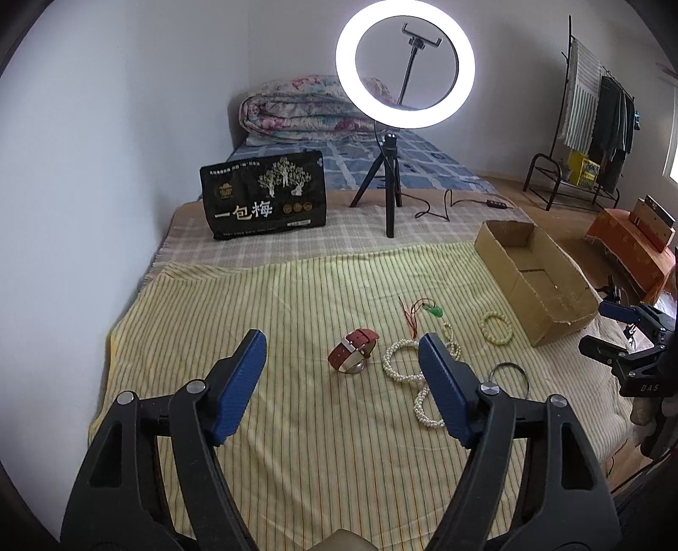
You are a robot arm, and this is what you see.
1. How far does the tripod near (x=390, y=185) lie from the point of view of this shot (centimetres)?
Approximately 48.7 centimetres.
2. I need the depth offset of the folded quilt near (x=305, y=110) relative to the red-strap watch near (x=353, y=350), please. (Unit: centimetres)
The folded quilt near (x=305, y=110) is 74.3 centimetres farther back.
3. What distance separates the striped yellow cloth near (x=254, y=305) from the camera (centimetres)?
Close to 35.5 centimetres.
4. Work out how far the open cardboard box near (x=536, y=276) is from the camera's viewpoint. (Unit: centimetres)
Somewhere near 41.5 centimetres.
